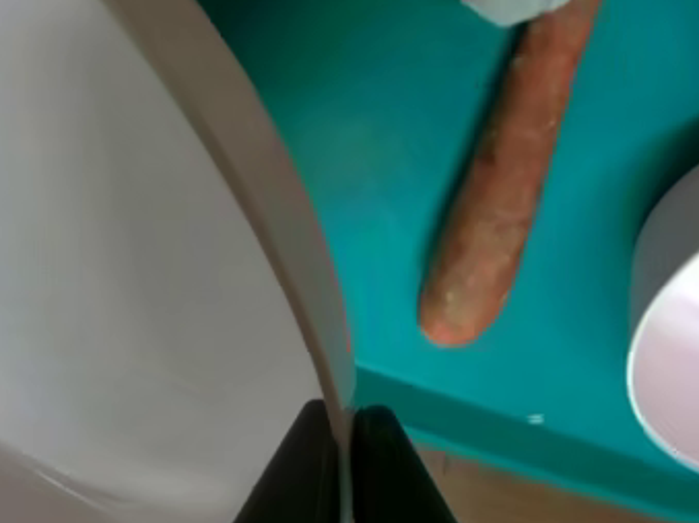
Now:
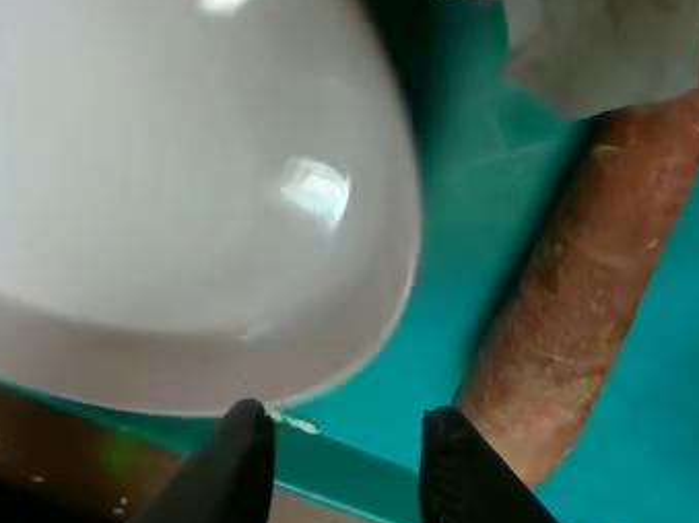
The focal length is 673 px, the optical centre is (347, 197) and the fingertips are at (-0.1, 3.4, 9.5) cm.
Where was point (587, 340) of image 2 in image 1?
[516, 197]
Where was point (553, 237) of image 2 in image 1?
[490, 128]
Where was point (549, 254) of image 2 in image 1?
[488, 139]
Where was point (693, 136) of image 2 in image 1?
[569, 47]
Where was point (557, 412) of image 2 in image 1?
[498, 257]
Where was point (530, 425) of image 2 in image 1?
[480, 272]
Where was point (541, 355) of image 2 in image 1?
[487, 212]
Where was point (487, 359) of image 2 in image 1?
[448, 232]
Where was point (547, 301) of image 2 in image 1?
[489, 173]
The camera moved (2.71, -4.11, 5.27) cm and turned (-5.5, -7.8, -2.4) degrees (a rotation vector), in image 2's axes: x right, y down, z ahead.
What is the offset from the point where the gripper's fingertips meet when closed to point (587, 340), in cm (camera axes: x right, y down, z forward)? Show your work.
In image 1: (516, 197)
Lens distortion: small
With the camera's turn undone = (516, 197) rotated by (5.5, 7.8, 2.4) degrees = (620, 140)
Parallax in y = 140 − 340 = -200 px
Pixels from centre = 140 − 197 = -57 px
Depth = (focal length × move down − pixels from centre × move ahead) / parallax = (673 × (-4.11) − (-57) × 5.27) / (-200) = (-2766.03 − (-300.39)) / (-200) = -2465.64 / (-200) = 12.3 cm
Right of the camera = (x − centre x) × depth / focal length = (587 − 347) × 12.3 / 673 = 4.4 cm
Down from the camera = (y − centre y) × depth / focal length = (340 − 197) × 12.3 / 673 = 2.6 cm
From the fingertips = (right, down, depth) − fingertips = (4.4, 2.6, 12.3) − (-0.1, 3.4, 9.5) = (4.5, -0.8, 2.8) cm
Between the fingers? no
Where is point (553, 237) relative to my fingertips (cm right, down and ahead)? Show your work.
In image 1: (490, 128)
Lens distortion: small
With the camera's turn undone = (490, 128) rotated by (5.5, 7.8, 2.4) degrees = (597, 66)
Parallax in y = 66 − 237 = -171 px
Pixels from centre = 66 − 197 = -131 px
Depth = (focal length × move down − pixels from centre × move ahead) / parallax = (673 × (-4.11) − (-131) × 5.27) / (-171) = (-2766.03 − (-690.37)) / (-171) = -2075.66 / (-171) = 12.1 cm
Right of the camera = (x − centre x) × depth / focal length = (553 − 347) × 12.1 / 673 = 3.7 cm
Down from the camera = (y − centre y) × depth / focal length = (237 − 197) × 12.1 / 673 = 0.7 cm
From the fingertips = (right, down, depth) − fingertips = (3.7, 0.7, 12.1) − (-0.1, 3.4, 9.5) = (3.8, -2.7, 2.6) cm
Between the fingers? no
